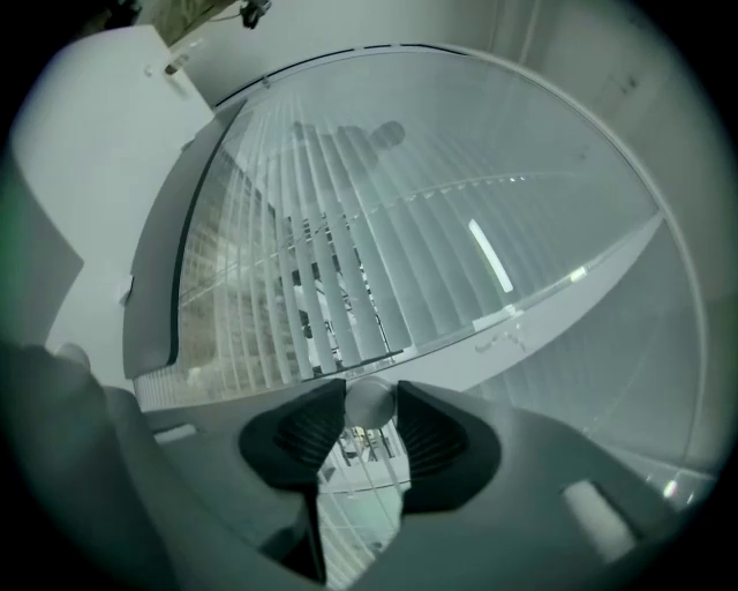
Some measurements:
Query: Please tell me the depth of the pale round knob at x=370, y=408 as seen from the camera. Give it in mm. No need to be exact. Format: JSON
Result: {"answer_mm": 98}
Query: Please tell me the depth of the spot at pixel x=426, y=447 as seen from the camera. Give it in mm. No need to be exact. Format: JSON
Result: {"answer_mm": 63}
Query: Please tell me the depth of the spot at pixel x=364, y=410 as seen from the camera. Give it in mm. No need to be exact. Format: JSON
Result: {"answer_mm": 97}
